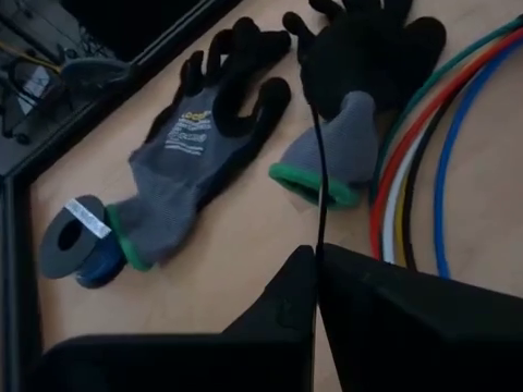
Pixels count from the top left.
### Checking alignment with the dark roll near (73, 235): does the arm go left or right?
left

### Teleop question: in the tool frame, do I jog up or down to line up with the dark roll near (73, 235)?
down

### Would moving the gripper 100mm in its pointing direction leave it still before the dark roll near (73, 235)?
yes

